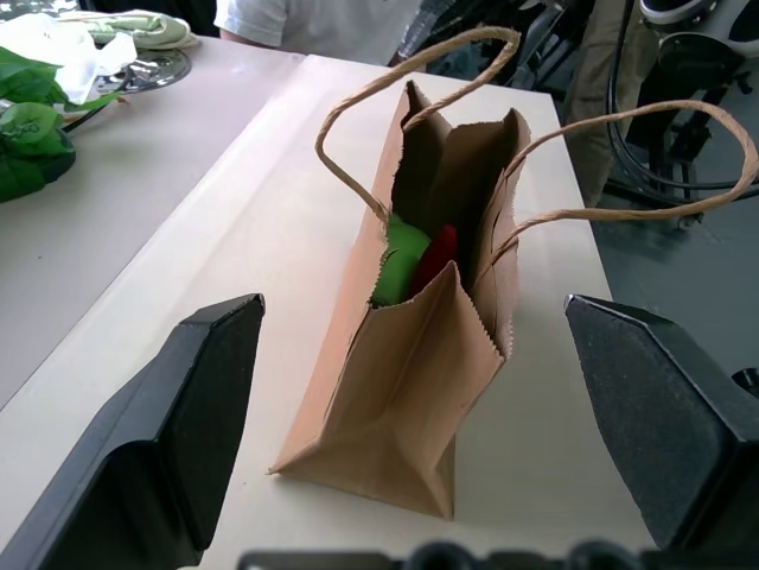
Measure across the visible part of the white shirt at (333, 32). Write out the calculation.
Real size: about 31.7 cm
Opposite edges: (231, 32), (403, 32)
Size in pixels = 403 - 231 = 172 px
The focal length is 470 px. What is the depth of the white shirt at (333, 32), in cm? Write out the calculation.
Depth = focal length * real size / size in pixels = 470 * 31.7 / 172 = 86.6 cm
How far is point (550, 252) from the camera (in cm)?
39.2
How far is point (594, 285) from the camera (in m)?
0.369
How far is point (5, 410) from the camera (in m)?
0.247
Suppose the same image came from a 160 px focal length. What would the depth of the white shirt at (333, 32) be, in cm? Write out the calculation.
Depth = focal length * real size / size in pixels = 160 * 31.7 / 172 = 29.5 cm
